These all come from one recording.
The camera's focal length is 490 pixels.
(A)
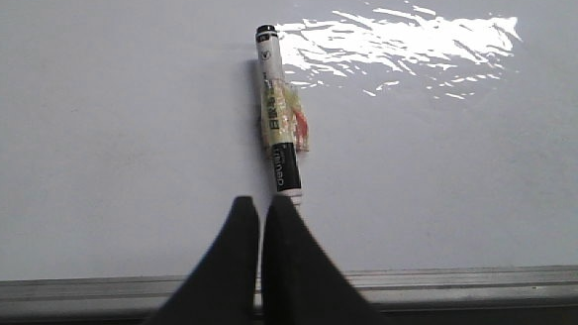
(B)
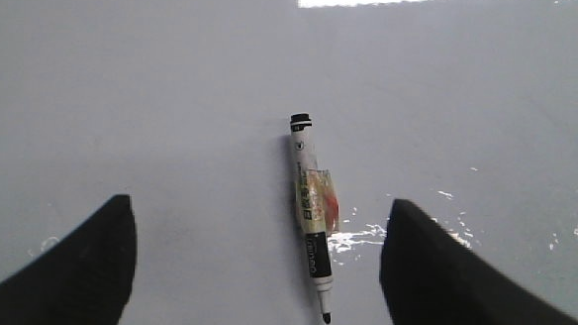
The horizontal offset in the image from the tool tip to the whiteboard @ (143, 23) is 3.6 in left.
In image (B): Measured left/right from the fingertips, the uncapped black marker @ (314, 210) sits 1.5 in right.
